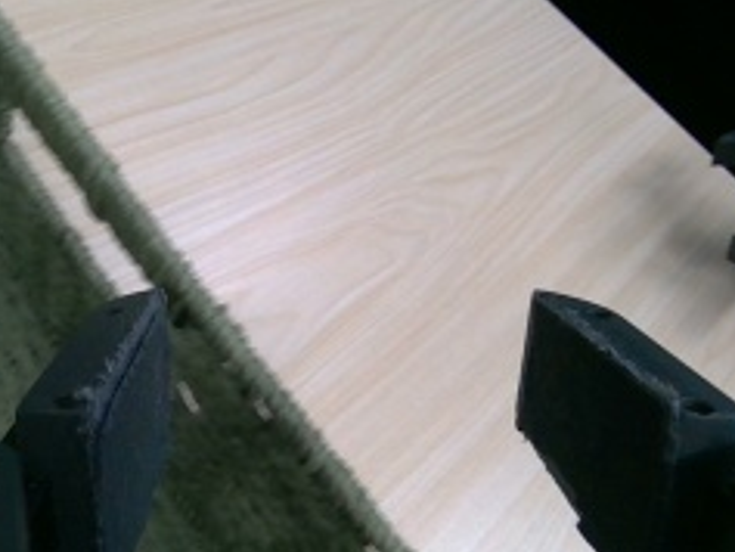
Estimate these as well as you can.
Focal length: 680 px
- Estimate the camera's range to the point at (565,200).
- About 45 centimetres.
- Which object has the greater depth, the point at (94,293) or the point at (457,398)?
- The point at (457,398).
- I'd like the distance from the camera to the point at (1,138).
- About 21 centimetres.
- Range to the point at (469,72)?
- About 49 centimetres.
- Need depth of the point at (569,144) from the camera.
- About 49 centimetres.
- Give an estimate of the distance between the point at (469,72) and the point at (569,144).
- About 9 centimetres.
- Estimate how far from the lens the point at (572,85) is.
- About 53 centimetres.
